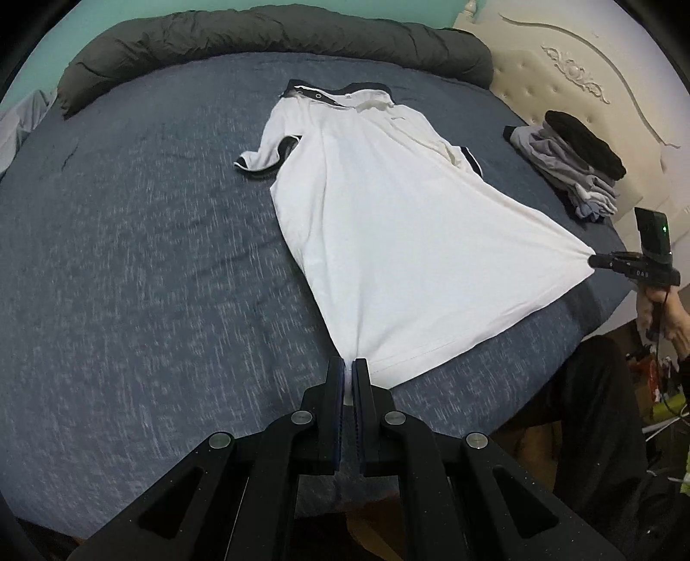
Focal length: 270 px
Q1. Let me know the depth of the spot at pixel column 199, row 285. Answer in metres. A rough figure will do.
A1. approx. 0.24 metres

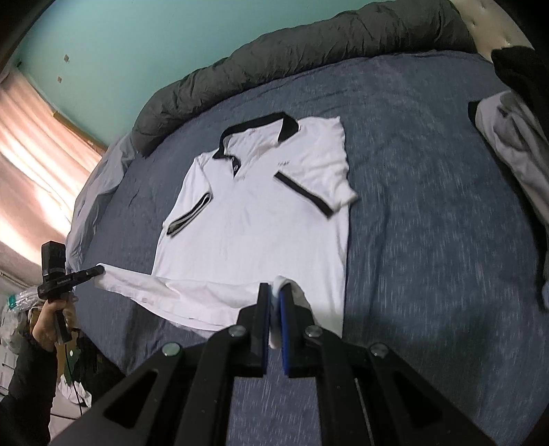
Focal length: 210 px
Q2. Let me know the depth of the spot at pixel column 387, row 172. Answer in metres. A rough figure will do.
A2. approx. 0.31 metres

